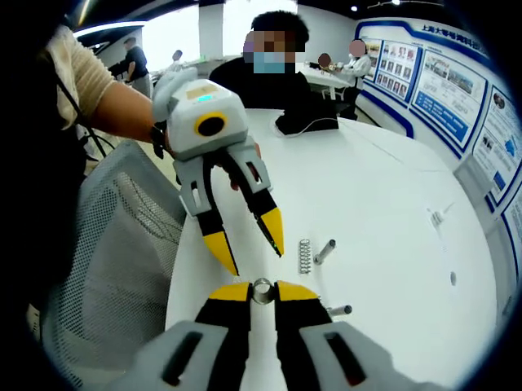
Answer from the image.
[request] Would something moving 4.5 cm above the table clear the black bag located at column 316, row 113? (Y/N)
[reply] N.
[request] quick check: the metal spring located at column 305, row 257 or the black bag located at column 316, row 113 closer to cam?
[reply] metal spring
